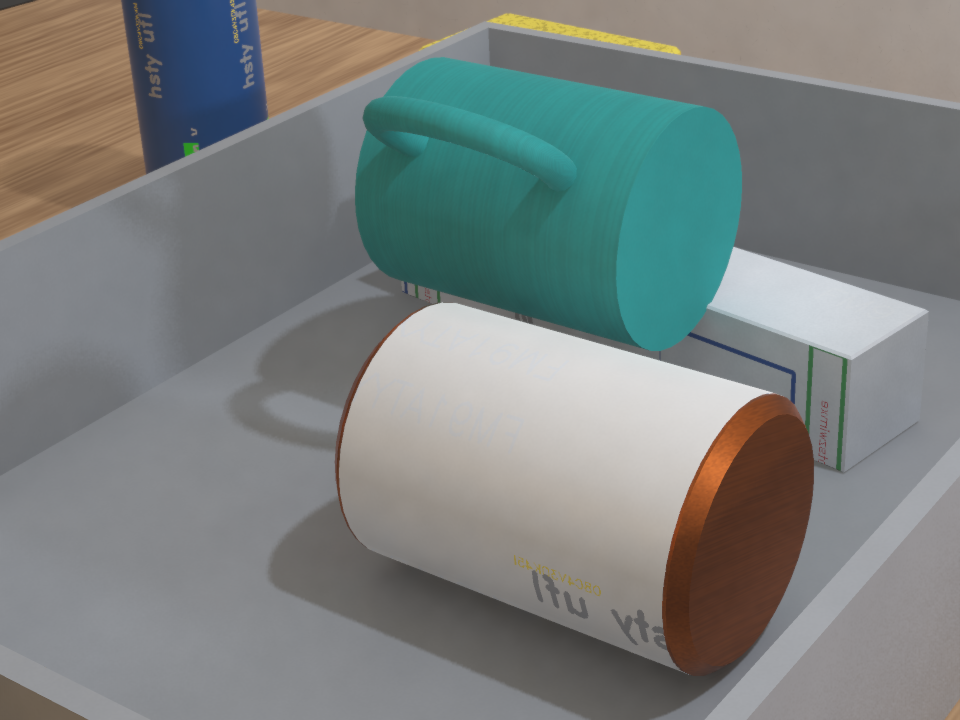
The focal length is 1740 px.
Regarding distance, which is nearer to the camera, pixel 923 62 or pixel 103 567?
pixel 103 567

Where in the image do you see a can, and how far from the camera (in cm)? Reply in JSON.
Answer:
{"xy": [578, 482], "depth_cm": 42.2}

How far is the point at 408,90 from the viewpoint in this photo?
54.1 cm

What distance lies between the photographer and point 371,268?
0.678m

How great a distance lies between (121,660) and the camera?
0.464 metres

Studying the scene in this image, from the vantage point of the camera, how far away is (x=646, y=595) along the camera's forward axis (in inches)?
16.29

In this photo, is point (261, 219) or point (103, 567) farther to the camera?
point (261, 219)

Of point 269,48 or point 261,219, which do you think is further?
point 269,48

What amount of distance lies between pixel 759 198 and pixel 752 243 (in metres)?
0.020

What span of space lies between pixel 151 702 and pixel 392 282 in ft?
0.831

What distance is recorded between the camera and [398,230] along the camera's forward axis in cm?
53.8

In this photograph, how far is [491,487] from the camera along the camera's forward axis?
43.5 centimetres

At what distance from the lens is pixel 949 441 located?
54.5cm

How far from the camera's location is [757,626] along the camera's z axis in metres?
0.451

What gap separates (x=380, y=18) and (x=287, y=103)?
0.370 m

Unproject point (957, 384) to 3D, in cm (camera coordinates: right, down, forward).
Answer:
(15.9, 0.8, 57.7)

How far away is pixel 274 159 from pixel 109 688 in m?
0.231

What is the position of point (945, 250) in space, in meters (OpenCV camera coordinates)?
(0.168, -0.040, 0.626)
